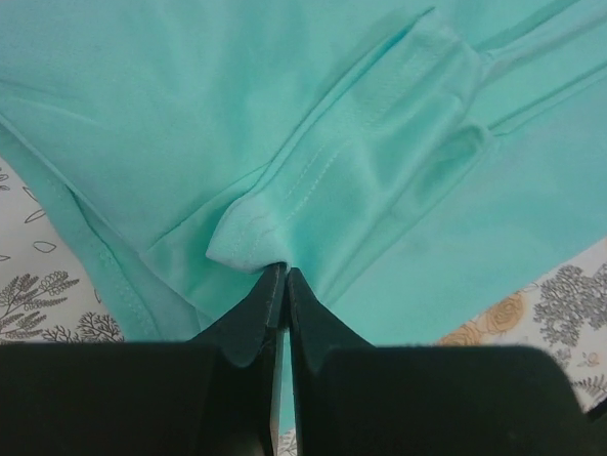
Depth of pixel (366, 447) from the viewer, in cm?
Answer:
Around 2.9 cm.
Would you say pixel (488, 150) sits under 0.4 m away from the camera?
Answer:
yes
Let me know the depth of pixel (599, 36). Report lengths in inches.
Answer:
9.0 in, roughly.
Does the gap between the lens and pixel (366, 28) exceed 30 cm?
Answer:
no
